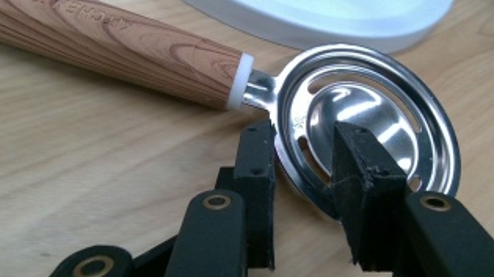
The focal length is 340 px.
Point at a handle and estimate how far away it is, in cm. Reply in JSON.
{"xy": [33, 16], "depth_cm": 9.5}
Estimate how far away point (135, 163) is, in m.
0.10
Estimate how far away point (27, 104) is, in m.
0.10
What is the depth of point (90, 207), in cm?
9.0
